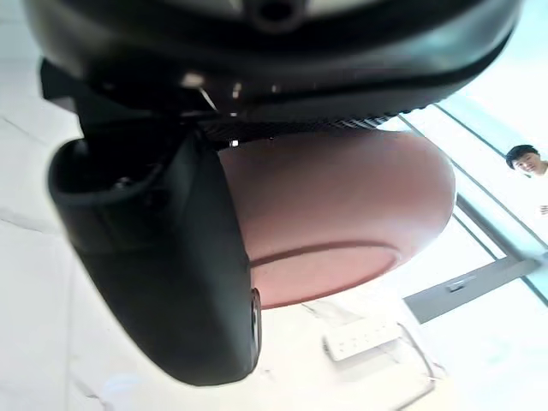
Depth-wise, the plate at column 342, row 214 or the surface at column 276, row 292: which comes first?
The plate at column 342, row 214.
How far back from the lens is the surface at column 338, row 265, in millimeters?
113mm.
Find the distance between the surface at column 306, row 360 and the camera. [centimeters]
63.5cm.
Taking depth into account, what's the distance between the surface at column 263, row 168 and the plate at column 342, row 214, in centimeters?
3.2cm.
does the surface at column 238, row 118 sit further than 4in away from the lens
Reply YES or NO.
NO.
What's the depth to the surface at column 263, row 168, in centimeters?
8.0cm.
